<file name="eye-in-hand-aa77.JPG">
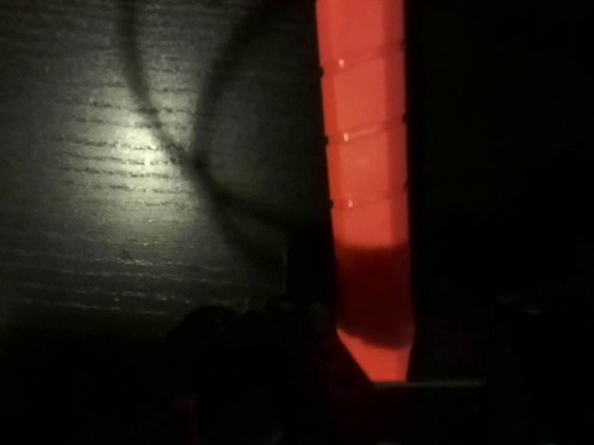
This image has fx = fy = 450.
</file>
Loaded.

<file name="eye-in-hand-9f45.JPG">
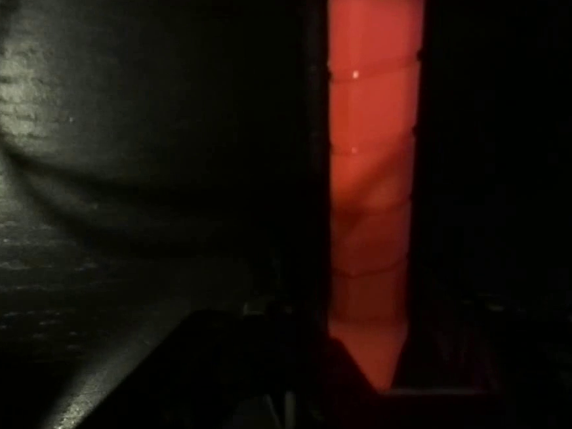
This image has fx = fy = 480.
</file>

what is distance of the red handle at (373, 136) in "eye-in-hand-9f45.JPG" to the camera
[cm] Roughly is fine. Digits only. 13
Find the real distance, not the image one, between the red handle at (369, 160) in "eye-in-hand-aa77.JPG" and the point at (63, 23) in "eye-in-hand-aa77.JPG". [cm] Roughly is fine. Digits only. 11
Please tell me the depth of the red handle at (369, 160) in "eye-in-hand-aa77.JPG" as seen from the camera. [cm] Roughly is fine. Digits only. 13
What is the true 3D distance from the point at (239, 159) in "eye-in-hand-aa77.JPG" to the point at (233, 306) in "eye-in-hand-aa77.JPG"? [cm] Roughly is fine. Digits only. 6
